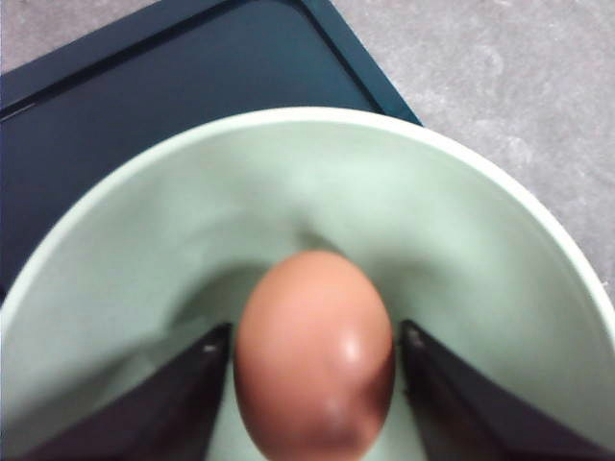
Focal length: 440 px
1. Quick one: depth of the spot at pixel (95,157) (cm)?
15.4 cm
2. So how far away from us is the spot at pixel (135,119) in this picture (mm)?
159 mm
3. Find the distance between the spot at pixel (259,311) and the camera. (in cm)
10.8 cm
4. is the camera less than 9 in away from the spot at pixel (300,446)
Yep
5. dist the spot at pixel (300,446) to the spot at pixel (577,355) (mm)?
69 mm
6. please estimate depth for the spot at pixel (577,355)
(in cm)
10.5 cm
